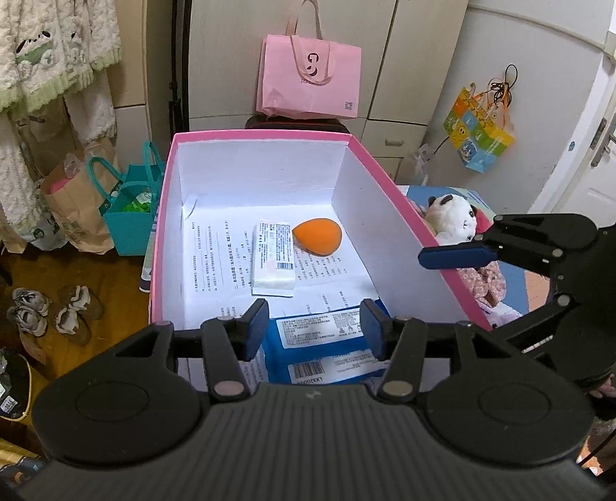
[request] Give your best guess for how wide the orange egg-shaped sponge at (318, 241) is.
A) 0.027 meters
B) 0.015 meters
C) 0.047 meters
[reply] C) 0.047 meters
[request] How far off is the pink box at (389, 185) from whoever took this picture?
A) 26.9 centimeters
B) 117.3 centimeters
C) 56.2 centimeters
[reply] A) 26.9 centimeters
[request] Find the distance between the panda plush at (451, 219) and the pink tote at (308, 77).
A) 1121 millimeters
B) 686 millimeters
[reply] B) 686 millimeters
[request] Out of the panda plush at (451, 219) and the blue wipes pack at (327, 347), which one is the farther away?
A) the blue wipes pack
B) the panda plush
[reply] B) the panda plush
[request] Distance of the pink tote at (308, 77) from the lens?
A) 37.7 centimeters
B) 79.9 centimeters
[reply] B) 79.9 centimeters
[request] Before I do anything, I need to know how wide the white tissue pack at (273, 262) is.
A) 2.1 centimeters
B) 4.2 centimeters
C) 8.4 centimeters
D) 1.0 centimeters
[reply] B) 4.2 centimeters
